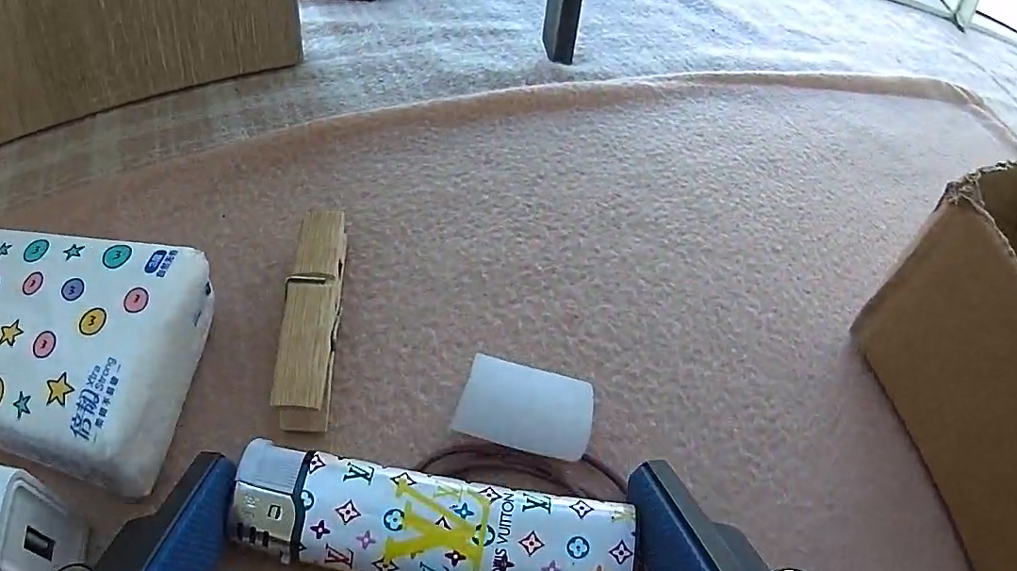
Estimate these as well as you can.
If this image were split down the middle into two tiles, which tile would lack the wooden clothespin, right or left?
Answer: right
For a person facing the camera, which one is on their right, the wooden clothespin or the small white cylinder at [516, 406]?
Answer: the wooden clothespin
